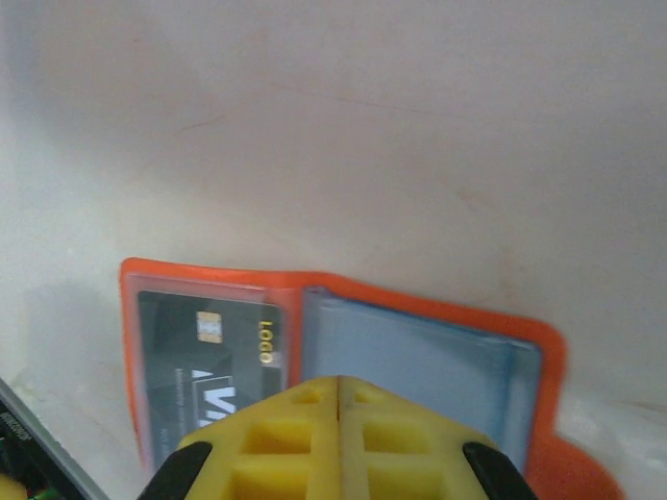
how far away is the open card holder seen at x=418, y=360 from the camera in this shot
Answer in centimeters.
Around 11.9cm.
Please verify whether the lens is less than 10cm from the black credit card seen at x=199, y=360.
No.
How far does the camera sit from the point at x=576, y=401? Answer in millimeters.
Around 100mm.
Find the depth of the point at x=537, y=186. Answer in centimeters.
Around 9.6cm.
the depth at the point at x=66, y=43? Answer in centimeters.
Around 19.9cm.
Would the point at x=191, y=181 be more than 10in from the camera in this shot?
No.
